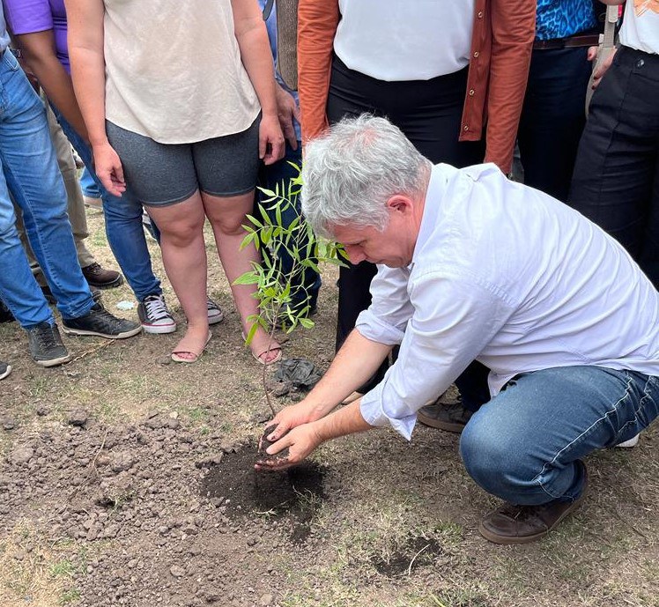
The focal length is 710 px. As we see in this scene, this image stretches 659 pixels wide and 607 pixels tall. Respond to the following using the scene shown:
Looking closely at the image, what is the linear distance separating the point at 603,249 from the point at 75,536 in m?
1.88

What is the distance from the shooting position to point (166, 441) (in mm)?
2682

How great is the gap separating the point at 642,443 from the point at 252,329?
1482mm

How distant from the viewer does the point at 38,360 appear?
324 centimetres

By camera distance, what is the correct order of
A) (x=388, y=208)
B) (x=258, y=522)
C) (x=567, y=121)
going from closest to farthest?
(x=388, y=208) → (x=258, y=522) → (x=567, y=121)

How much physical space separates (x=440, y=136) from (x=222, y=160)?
88 centimetres

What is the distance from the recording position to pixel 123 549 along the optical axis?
2.26 m

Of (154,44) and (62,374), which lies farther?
(62,374)

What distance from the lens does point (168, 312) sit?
11.8ft

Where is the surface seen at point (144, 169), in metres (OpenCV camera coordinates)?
(-0.73, -0.53, 2.78)

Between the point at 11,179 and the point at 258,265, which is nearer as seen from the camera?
the point at 258,265

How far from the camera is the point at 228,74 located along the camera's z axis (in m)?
2.74

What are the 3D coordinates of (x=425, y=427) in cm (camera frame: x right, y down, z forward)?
(37, 48, 274)

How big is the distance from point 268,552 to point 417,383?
76 centimetres

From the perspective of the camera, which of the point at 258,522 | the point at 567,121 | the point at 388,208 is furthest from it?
the point at 567,121

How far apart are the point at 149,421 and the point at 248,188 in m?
1.04

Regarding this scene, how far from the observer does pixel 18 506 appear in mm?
2455

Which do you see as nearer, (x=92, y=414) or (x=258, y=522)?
(x=258, y=522)

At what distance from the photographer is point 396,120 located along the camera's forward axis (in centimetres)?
253

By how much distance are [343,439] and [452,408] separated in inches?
17.3

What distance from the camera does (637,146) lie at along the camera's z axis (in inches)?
96.7

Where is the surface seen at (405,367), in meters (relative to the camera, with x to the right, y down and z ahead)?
(0.21, 0.18, 1.98)

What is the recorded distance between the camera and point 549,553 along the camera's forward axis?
2156 millimetres
